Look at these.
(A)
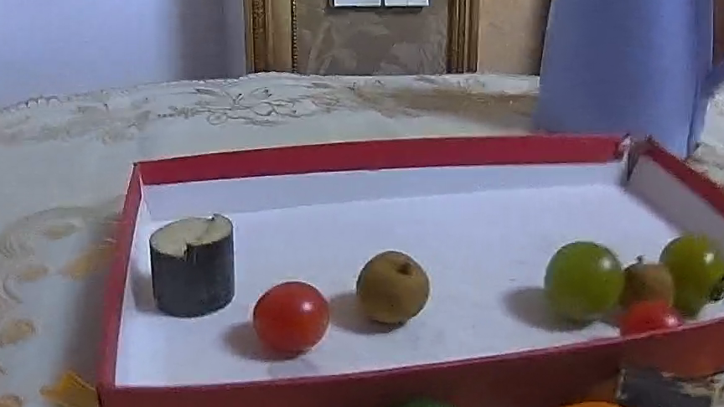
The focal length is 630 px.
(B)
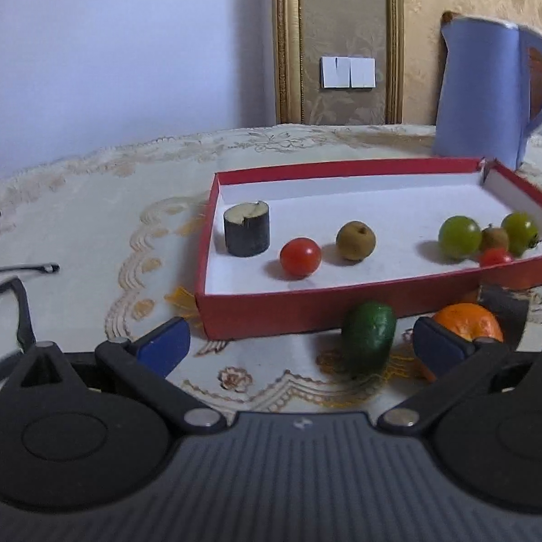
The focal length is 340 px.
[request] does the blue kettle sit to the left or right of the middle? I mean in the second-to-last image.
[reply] right
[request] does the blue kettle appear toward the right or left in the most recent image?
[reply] right
